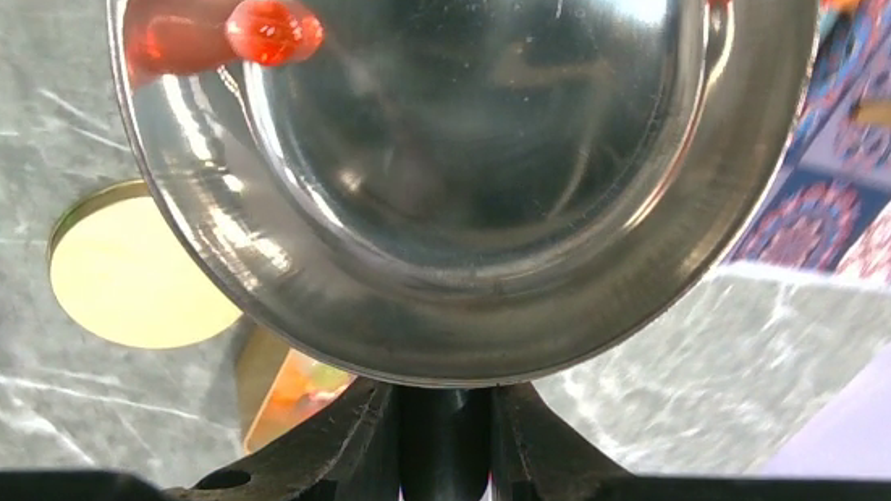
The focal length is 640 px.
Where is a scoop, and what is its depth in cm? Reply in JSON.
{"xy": [534, 123], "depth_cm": 12.8}
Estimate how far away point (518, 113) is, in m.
0.128
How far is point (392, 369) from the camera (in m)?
0.114
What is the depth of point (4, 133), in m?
0.225
